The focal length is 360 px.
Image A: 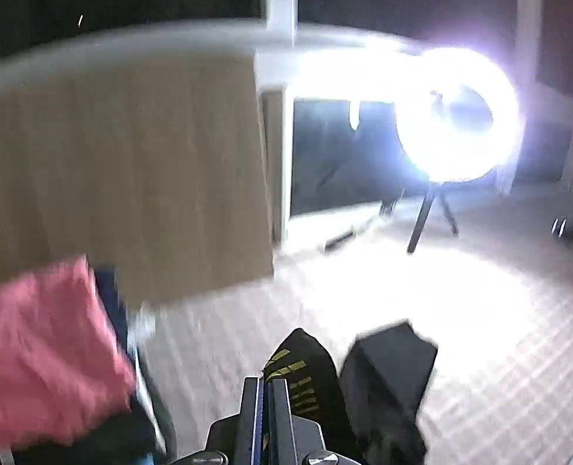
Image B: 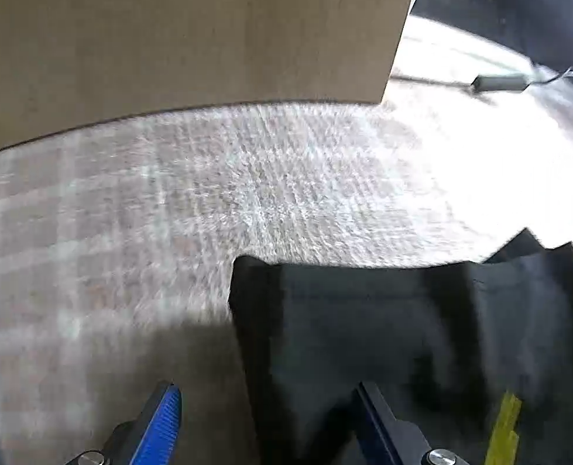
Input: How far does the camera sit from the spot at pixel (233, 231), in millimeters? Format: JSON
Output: {"answer_mm": 181}
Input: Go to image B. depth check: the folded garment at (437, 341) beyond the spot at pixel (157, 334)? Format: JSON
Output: {"answer": false}
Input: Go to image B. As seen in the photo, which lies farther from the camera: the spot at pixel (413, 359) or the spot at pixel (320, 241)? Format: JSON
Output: {"answer": "spot at pixel (320, 241)"}
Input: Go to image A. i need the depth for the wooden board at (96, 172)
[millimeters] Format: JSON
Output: {"answer_mm": 475}
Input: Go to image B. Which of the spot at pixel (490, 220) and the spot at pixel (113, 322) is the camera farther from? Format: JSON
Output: {"answer": "spot at pixel (490, 220)"}
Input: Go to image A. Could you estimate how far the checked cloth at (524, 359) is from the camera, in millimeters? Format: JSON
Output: {"answer_mm": 495}
